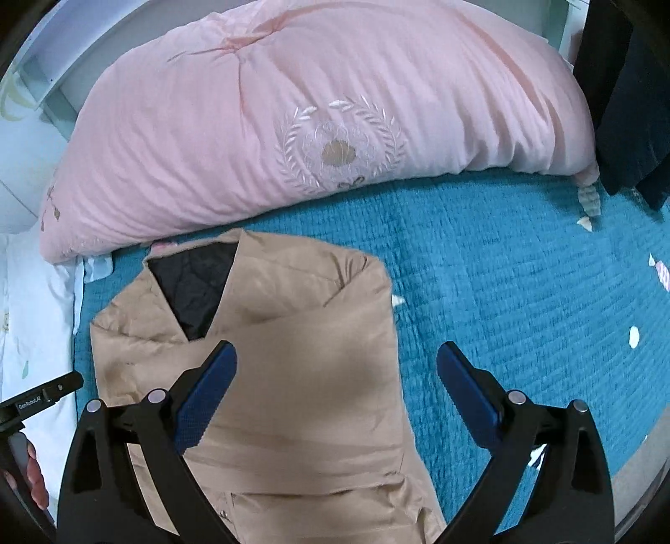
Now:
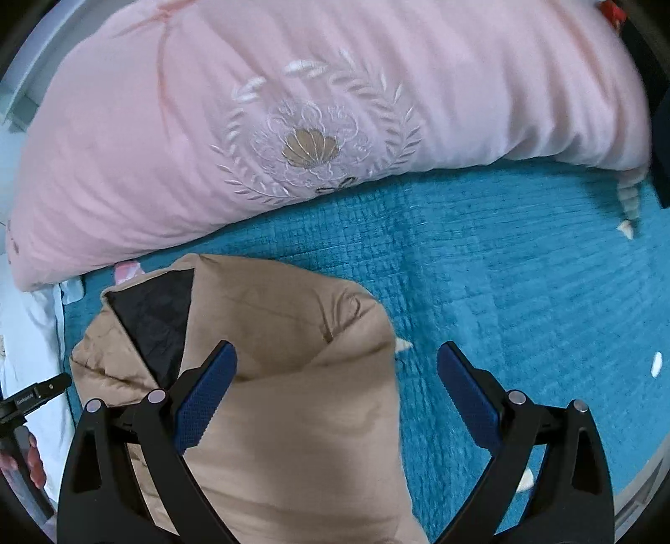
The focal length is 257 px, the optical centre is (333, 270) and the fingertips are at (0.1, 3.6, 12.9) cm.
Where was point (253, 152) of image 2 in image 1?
[302, 153]
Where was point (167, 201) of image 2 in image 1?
[232, 181]
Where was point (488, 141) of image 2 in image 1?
[451, 152]
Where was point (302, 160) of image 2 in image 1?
[333, 161]
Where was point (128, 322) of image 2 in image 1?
[168, 282]
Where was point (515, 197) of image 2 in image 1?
[482, 199]
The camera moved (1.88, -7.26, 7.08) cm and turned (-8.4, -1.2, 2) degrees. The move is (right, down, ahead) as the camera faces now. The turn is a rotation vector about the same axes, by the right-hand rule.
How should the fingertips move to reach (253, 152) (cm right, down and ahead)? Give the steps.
Match in image 1: (302, 153)
Lens distortion: too large to triangulate
Depth by eye ≈ 13.8 cm
Right of the camera ≈ -4.8 cm
Down from the camera ≈ -7.1 cm
From the fingertips = (right, down, depth) - fingertips = (-4.8, -7.1, 13.8) - (0.1, 3.6, 12.9) = (-4.9, -10.7, 0.9) cm
Between the fingers? no
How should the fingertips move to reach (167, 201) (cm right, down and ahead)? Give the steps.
Match in image 1: (232, 181)
Lens distortion: too large to triangulate
Depth by eye ≈ 15.7 cm
Right of the camera ≈ -12.3 cm
Down from the camera ≈ -5.2 cm
From the fingertips = (right, down, depth) - fingertips = (-12.3, -5.2, 15.7) - (0.1, 3.6, 12.9) = (-12.4, -8.8, 2.8) cm
Between the fingers? no
